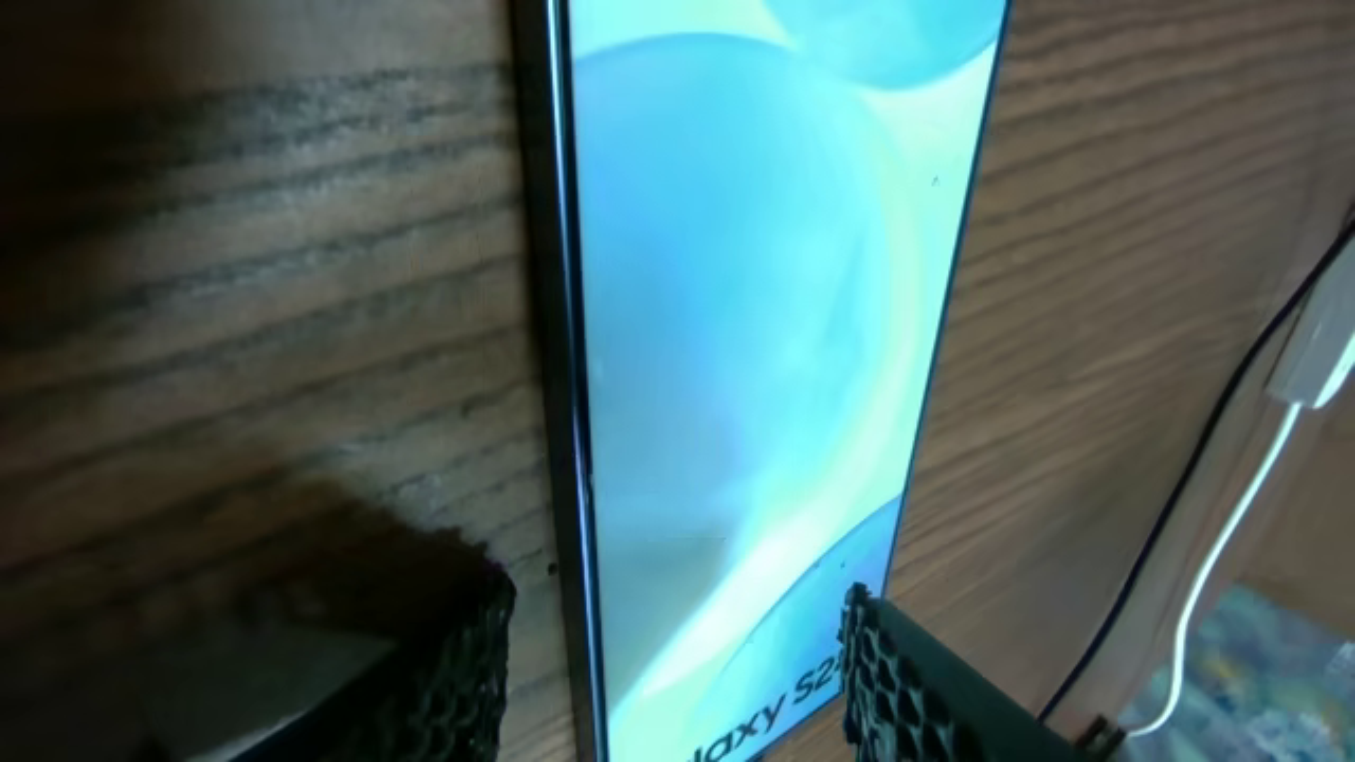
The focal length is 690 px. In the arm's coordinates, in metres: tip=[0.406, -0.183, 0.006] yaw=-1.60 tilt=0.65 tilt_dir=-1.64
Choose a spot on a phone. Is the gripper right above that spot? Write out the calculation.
Phone: pixel (750, 128)
Going straight down, the gripper lands at: (632, 584)
Error right in the image: about 0.016 m
Error up in the image: about 0.063 m
Image right, in the arm's axes = (cos(yaw), sin(yaw)) = (cos(-1.60), sin(-1.60)) = (-0.029, -1.000)
Image up, in the arm's axes = (-sin(yaw), cos(yaw)) = (1.000, -0.029)
Move = error right * image right + error up * image up = 0.016 * (-0.029, -1.000) + 0.063 * (1.000, -0.029) = (0.063, -0.018) m
Goal = tip + move = (0.406, -0.183) + (0.063, -0.018) = (0.469, -0.201) m
Distance to move = sqrt(0.063^2 + (-0.018)^2) = 0.066 m
Lined up (within 0.02 m)? 0.066 >= 0.02, so no
